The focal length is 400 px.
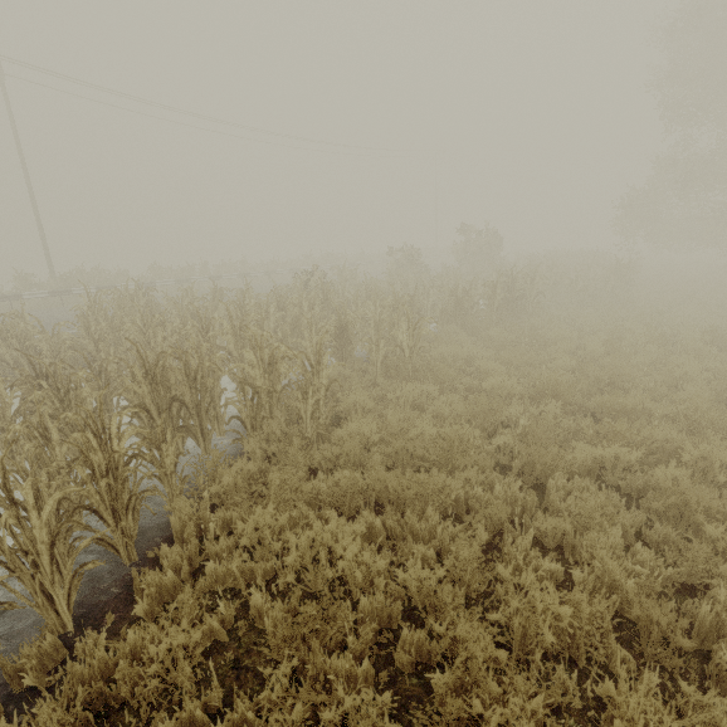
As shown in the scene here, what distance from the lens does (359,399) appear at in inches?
274

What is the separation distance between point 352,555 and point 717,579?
323cm

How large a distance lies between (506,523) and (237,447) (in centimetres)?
432

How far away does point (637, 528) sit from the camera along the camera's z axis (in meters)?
4.39

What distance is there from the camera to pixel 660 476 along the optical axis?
474 centimetres

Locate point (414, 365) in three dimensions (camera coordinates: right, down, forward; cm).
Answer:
(106, 5, 853)

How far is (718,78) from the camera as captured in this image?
21405 millimetres

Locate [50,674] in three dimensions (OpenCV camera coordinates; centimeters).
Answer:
(-249, 248, 305)

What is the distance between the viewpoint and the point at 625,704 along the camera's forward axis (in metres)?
2.38

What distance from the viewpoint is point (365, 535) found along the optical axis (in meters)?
4.33

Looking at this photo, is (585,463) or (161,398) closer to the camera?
(585,463)

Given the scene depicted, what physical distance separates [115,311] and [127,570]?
9.00m

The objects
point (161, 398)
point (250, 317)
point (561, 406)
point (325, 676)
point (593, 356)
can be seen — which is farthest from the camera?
point (593, 356)

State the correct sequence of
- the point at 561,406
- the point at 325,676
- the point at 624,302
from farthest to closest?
the point at 624,302 → the point at 561,406 → the point at 325,676

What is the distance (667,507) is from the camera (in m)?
4.32

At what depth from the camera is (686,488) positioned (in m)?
4.41

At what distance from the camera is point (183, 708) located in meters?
2.77

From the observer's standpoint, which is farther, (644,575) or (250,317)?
(250,317)

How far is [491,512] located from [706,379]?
256 inches

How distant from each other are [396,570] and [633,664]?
1813mm

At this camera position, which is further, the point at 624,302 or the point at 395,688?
the point at 624,302

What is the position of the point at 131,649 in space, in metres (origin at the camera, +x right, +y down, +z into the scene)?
(-1.79, 2.21, 2.99)
